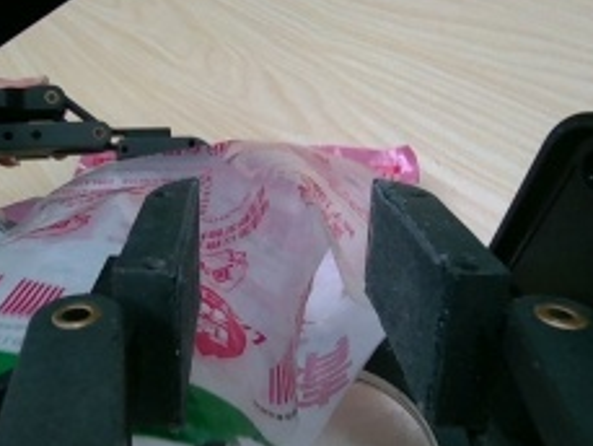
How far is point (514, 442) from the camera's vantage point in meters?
0.08

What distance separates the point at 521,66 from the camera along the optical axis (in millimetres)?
319

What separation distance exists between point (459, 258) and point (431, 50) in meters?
0.29

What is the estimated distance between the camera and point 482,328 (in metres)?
0.08

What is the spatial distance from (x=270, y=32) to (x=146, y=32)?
0.344ft

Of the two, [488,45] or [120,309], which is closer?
[120,309]

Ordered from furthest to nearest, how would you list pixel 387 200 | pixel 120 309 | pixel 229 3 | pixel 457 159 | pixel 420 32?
pixel 229 3, pixel 420 32, pixel 457 159, pixel 387 200, pixel 120 309

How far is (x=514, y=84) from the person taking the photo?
31.3cm

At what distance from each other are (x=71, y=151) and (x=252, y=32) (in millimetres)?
216

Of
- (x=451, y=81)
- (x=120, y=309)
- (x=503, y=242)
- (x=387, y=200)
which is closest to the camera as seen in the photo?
(x=120, y=309)

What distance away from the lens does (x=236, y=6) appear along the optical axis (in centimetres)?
41.0

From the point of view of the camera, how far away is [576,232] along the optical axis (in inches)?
4.40

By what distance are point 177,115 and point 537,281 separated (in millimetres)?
274

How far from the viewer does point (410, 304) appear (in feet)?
0.29

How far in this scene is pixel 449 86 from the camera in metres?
0.32

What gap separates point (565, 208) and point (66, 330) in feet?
0.31

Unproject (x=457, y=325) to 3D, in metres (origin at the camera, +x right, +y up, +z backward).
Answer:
(0.021, -0.013, -0.077)

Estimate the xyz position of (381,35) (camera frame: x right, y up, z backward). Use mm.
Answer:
(54, 119, -358)

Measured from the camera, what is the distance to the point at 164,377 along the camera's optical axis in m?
0.07

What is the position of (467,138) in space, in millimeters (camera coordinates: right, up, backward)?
(87, 44, -299)

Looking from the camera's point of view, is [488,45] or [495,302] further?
[488,45]

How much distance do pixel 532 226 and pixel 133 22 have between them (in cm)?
38.7

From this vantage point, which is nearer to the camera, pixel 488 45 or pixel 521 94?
pixel 521 94
